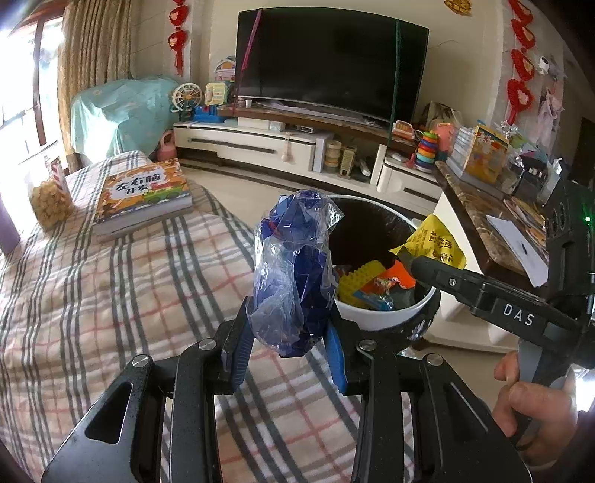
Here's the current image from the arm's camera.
1. What depth does the camera see the trash bin near (387, 320) at? Use inches. No need to be exact. Just the number.
7
2. Need depth of the crumpled blue plastic wrapper near (294, 268) from the camera. Use inches. No need to be exact. Just the number.
4
3. Can you see whether the TV stand near (298, 149) or the plaid-covered table near (112, 297) is farther from the camera?
TV stand
4. Out of the book near (141, 197) and the yellow wrapper near (435, 242), which one is the farther away?
book
5. What depth would a depth sensor at the camera report for point (307, 331)? Use inches. No need to be exact. Just the number.
4
6. Work out how far point (253, 71) is from the camera's viewpoint. Use inches. No need to be exact. Just the number.
47
